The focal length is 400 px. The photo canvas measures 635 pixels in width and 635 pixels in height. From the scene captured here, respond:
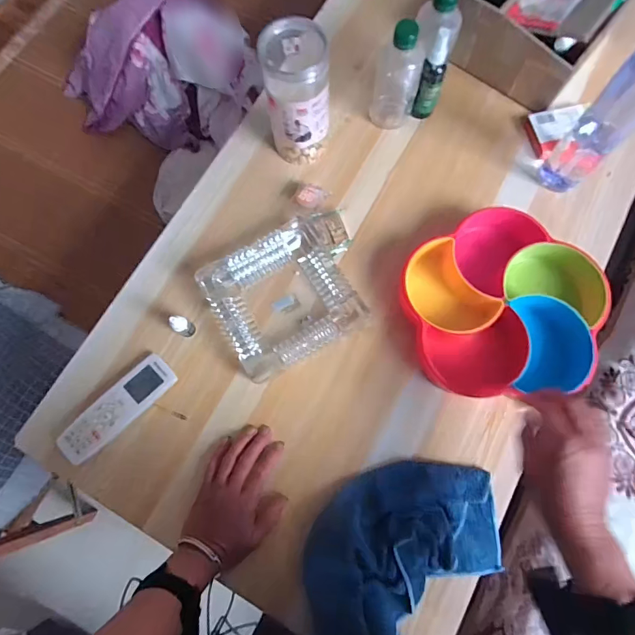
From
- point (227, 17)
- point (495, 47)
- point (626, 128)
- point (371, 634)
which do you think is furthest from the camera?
point (227, 17)

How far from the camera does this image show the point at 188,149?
3.269 ft

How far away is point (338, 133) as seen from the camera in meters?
0.64

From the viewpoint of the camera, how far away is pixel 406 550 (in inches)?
18.09

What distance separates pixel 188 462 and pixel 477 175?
597 mm

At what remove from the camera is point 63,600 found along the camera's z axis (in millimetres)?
1075

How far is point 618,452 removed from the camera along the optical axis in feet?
2.57

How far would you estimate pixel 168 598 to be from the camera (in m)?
0.38

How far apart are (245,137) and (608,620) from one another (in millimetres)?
728

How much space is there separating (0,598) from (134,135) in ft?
4.10

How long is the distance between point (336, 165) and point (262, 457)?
0.45 m

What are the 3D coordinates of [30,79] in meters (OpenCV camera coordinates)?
(-0.822, -0.682, 1.151)

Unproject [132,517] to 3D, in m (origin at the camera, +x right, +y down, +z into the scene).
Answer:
(-0.233, 0.254, 0.501)

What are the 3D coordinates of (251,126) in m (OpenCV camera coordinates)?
(-0.106, -0.310, 0.647)

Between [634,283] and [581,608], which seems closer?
[581,608]

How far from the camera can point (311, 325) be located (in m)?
0.55

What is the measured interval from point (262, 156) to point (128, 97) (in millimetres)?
626

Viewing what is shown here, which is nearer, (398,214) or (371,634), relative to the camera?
(371,634)

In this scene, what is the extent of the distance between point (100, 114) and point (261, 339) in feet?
2.87

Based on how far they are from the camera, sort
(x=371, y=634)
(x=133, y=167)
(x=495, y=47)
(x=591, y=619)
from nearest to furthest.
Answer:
(x=591, y=619) → (x=371, y=634) → (x=495, y=47) → (x=133, y=167)

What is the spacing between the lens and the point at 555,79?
0.57 m

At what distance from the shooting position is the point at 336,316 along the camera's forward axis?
55.3 cm

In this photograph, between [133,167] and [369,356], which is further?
[133,167]
